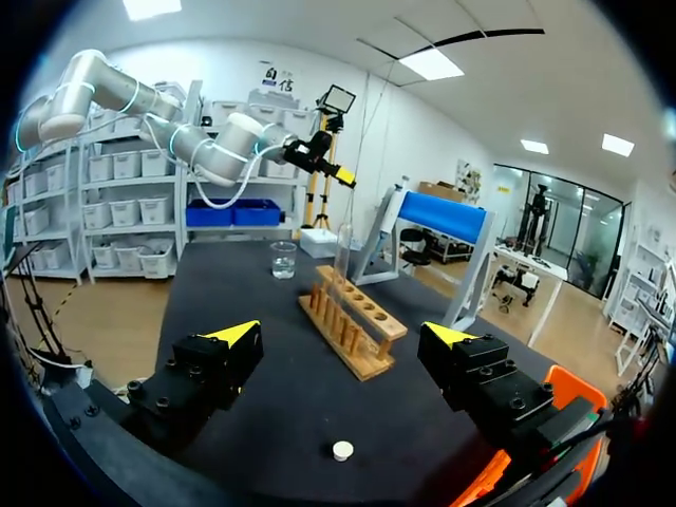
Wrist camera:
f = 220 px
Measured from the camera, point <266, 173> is 1.77 metres away.
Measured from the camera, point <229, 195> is 2.15 metres away.
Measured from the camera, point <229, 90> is 1.71 metres away.
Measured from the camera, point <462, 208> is 0.39 metres away.
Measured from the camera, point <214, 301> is 0.42 metres away.
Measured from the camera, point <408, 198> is 0.51 metres away.
